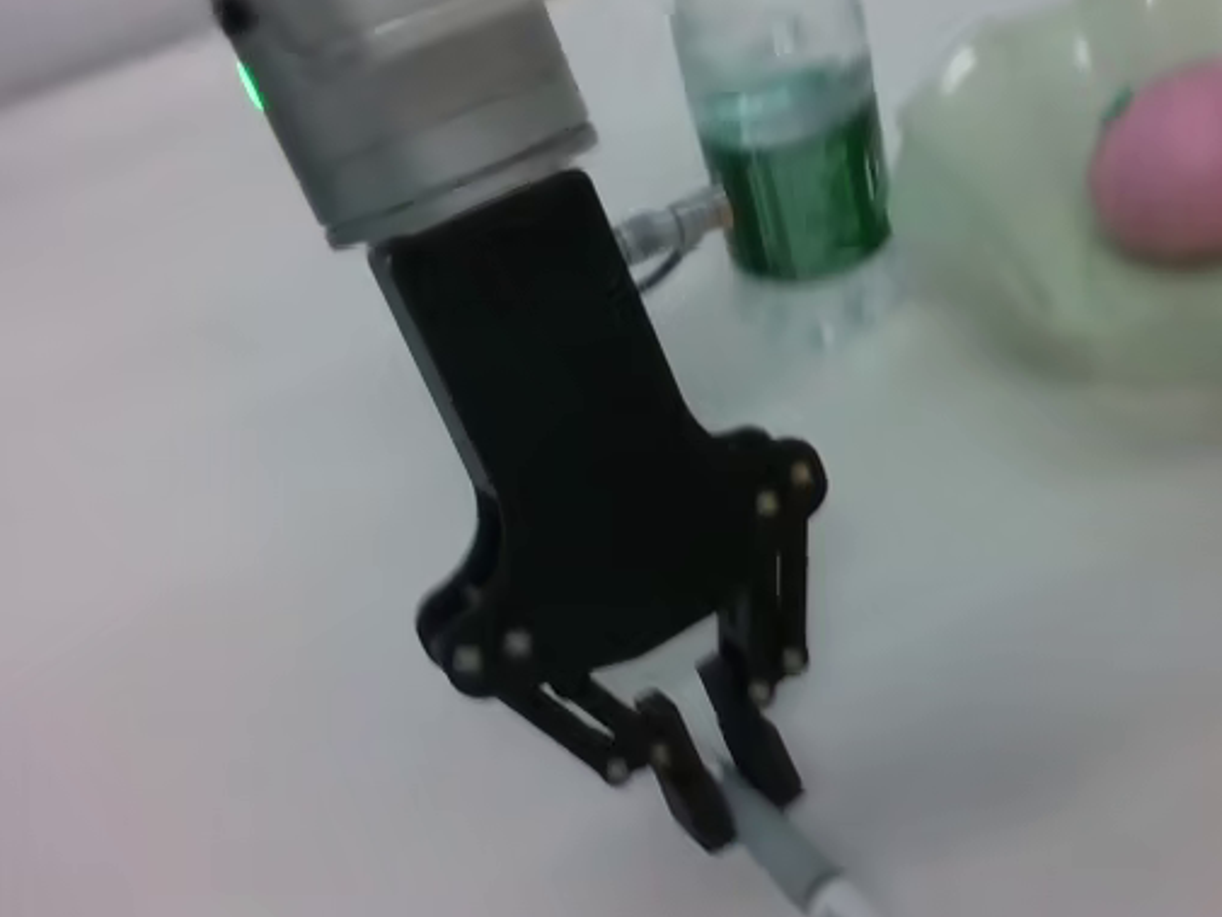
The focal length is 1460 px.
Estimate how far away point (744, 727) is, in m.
0.33
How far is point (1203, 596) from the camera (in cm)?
39.2
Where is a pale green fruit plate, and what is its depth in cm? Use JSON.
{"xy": [1199, 315], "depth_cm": 47.4}
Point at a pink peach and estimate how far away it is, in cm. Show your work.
Pixel: (1191, 158)
Endpoints: (1177, 70), (1209, 261)
Apparent span = sqrt((1209 - 1177)**2 + (261 - 70)**2) = 194 px
Physical span ~ 6.3 cm
Depth = focal length * physical span / apparent span = 1460 * 6.3 / 194 = 47.4 cm
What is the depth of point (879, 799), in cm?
36.3
